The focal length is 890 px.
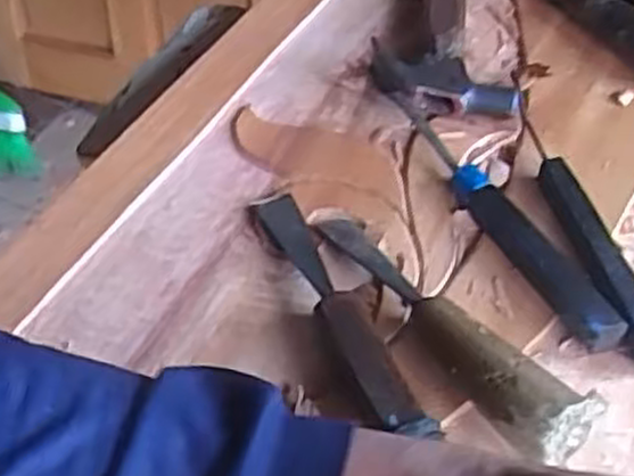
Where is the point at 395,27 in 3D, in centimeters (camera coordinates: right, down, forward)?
(6.0, -16.0, 68.8)

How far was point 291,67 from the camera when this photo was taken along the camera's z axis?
0.66 m

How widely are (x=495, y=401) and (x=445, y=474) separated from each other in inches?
4.80

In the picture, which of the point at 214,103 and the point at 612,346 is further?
the point at 214,103

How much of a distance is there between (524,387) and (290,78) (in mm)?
321

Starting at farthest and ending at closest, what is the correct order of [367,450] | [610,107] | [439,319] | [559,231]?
1. [610,107]
2. [559,231]
3. [439,319]
4. [367,450]

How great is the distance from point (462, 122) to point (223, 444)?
1.139 ft

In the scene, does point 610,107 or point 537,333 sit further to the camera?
point 610,107

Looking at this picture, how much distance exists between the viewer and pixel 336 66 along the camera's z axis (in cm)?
65.2

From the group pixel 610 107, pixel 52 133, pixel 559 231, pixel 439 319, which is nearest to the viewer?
pixel 439 319

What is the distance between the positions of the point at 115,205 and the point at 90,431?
271 millimetres

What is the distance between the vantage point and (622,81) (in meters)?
0.62

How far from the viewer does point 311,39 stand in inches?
26.63

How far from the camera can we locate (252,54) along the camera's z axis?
2.192 ft

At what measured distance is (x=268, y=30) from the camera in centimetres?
68.7

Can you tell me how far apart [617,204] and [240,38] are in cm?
30.7

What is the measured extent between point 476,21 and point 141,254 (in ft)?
1.05

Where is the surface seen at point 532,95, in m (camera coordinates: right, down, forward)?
(0.149, -0.099, 0.613)

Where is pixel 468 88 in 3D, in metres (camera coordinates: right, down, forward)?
(0.101, -0.100, 0.596)

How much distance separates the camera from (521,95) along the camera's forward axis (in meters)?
0.60

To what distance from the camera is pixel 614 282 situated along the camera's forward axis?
0.49 m

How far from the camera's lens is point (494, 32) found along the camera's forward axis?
678mm

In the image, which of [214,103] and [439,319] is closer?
[439,319]
